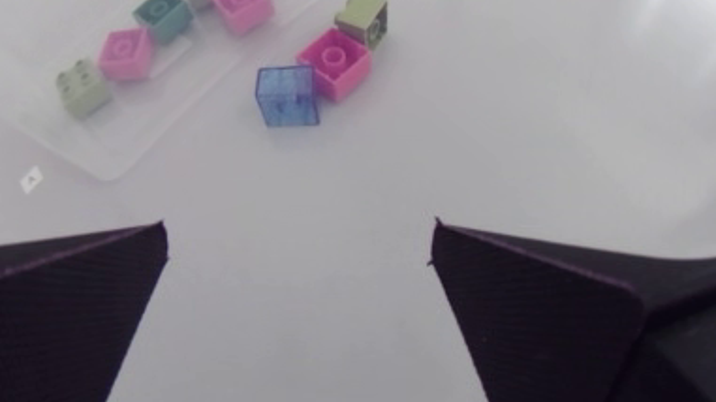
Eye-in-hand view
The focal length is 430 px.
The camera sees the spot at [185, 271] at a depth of 21.0 cm.
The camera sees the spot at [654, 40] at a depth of 26.1 cm.
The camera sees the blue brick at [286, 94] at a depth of 21.6 cm.
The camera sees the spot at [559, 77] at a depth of 25.0 cm.
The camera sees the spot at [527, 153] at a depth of 23.1 cm.
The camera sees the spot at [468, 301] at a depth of 9.2 cm.
